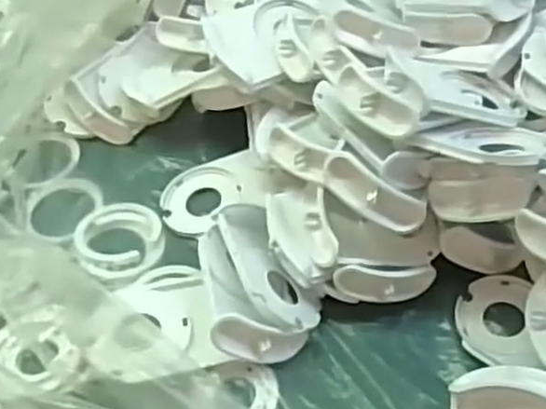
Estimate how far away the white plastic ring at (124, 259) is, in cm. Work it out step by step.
Edge pixels: (73, 242), (165, 242)
Physical size ≈ 5.5 cm
Apparent size = 165 − 73 = 92 px
Focal length ≈ 700 px
Distance from the camera = focal length × physical size ÷ apparent size = 700 × 5.5 ÷ 92 = 41.8 cm
